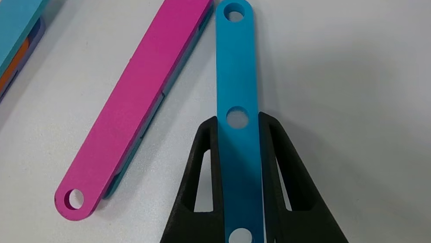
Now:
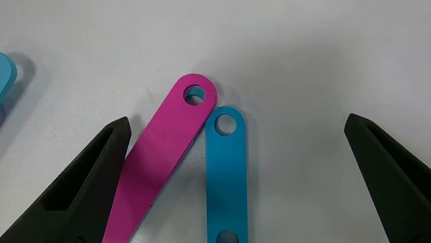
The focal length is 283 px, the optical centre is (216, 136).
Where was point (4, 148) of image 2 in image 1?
[44, 56]
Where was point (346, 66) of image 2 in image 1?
out of view
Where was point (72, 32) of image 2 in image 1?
out of view
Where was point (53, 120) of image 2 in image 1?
[86, 30]
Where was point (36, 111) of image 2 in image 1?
[72, 24]
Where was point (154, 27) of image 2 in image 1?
out of view
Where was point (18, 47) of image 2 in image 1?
out of view
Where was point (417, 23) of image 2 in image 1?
out of view
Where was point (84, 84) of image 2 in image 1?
out of view
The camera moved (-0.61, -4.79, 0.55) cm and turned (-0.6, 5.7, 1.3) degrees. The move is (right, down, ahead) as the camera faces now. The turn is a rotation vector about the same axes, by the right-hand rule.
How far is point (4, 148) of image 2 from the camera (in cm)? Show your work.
In image 1: (44, 56)
Lens distortion: small
Corrected for the turn = (44, 56) rotated by (0.6, -5.7, -1.3) degrees = (0, 52)
Parallax in y = 52 - 148 = -96 px
Pixels from centre = 52 - 136 = -84 px
Depth = (focal length * move down - pixels from centre * move ahead) / parallax = (283 * (-4.79) - (-84) * 0.55) / (-96) = (-1355.57 - (-46.2)) / (-96) = -1309.37 / (-96) = 13.6 cm
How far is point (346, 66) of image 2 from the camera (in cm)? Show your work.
In image 1: out of view, so can't triangulate
Depth: about 13.7 cm
